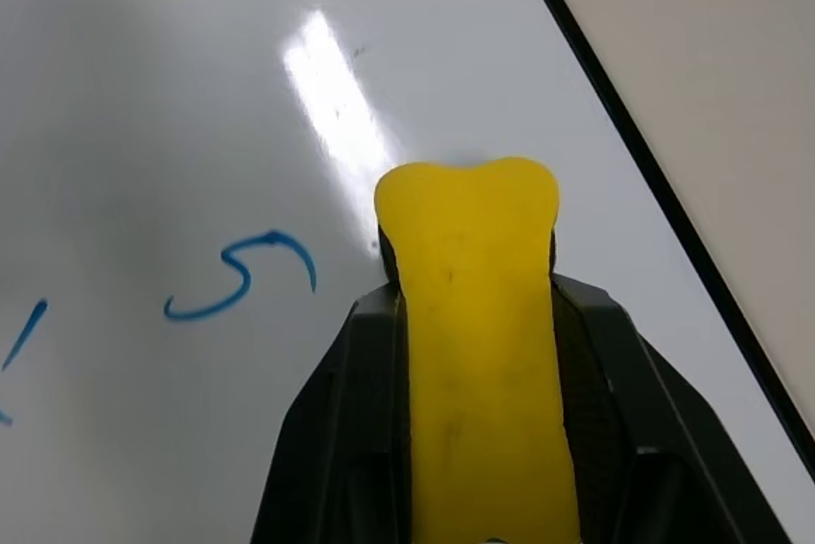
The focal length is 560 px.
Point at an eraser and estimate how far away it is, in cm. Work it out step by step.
Pixel: (478, 363)
Edges: (464, 167), (488, 540)
Size in pixels = sqrt((488 - 464)**2 + (540 - 167)**2) = 374 px
True size ~ 6.0 cm
Depth = focal length * true size / size in pixels = 560 * 6.0 / 374 = 9.0 cm
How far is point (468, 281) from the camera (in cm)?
9.1
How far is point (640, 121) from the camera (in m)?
0.14
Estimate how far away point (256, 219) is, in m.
0.13
